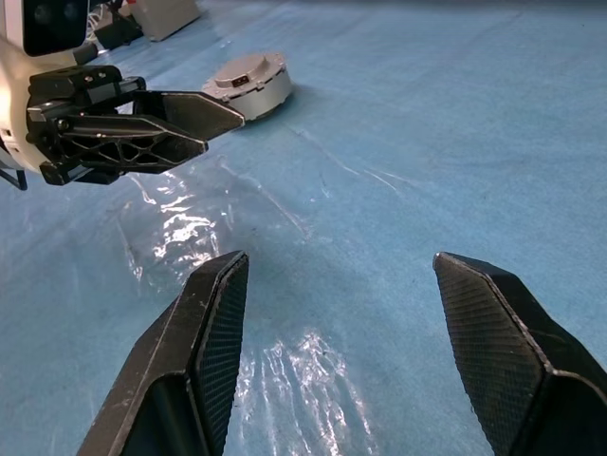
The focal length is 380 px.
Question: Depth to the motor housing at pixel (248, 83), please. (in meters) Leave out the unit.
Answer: 0.336

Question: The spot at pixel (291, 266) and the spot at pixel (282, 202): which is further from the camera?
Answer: spot at pixel (282, 202)

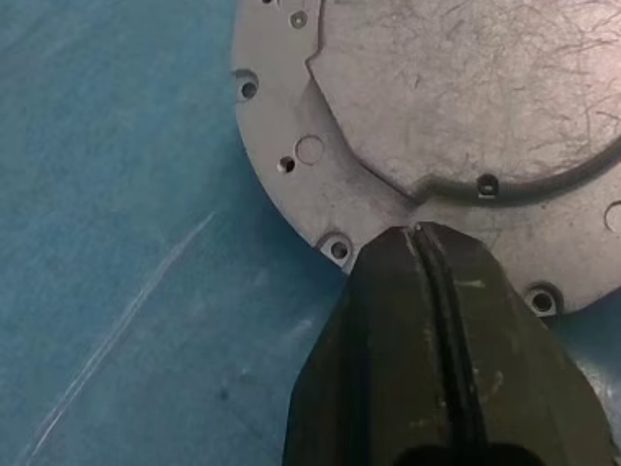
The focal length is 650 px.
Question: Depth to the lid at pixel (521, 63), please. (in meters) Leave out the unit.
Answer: 0.100

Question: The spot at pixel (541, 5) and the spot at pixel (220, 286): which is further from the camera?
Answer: spot at pixel (220, 286)

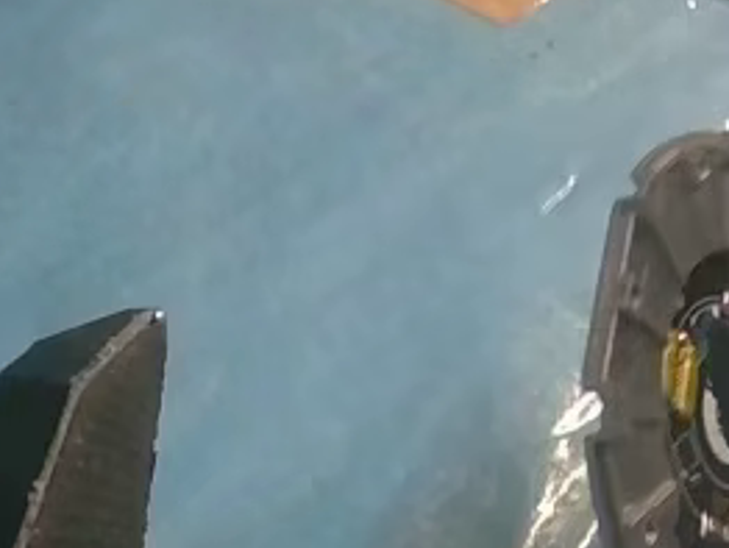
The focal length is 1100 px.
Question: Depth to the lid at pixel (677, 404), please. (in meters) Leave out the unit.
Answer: 0.177

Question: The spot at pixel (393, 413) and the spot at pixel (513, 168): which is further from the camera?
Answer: spot at pixel (513, 168)

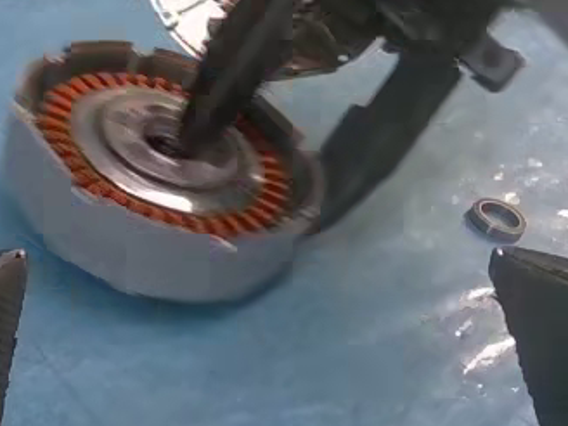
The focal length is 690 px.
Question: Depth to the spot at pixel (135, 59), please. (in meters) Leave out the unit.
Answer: 0.214

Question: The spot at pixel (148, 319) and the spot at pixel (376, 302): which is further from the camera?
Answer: spot at pixel (376, 302)

